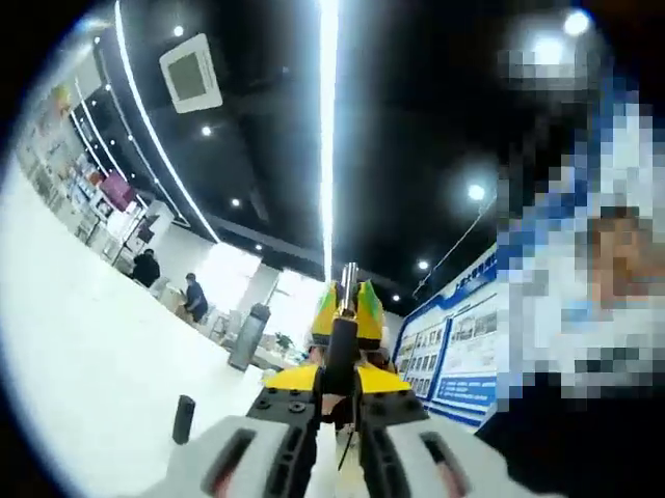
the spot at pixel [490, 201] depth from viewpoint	71.9 inches
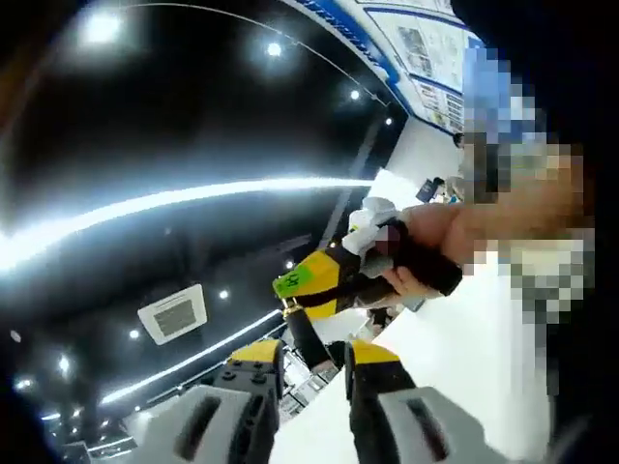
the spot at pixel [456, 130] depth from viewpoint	95.3 inches
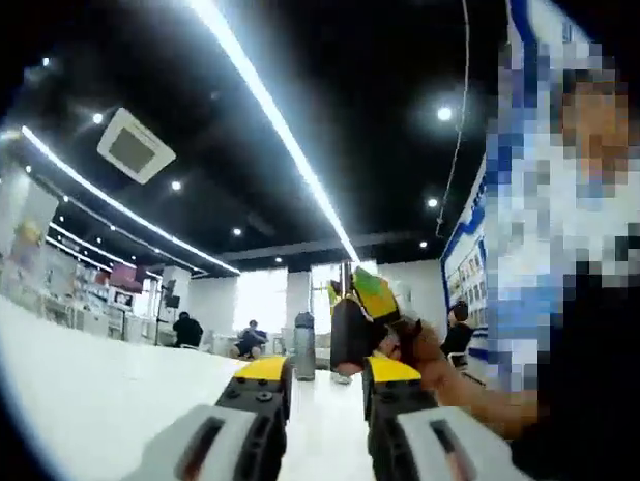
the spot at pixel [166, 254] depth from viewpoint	184.4 inches
